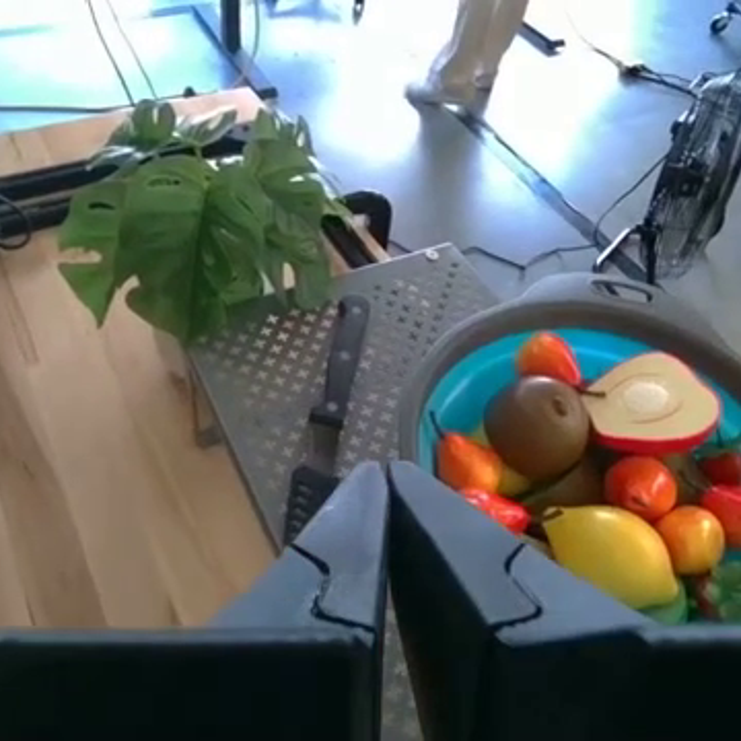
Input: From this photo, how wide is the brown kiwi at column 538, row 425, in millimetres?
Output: Close to 46 millimetres.
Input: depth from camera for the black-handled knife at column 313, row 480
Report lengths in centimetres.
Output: Roughly 36.0 centimetres.
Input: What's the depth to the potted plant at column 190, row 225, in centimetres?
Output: Close to 39.2 centimetres.
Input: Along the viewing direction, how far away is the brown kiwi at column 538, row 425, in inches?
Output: Roughly 12.3 inches.
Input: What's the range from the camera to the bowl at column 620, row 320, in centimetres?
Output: The bowl at column 620, row 320 sits about 35.5 centimetres away.
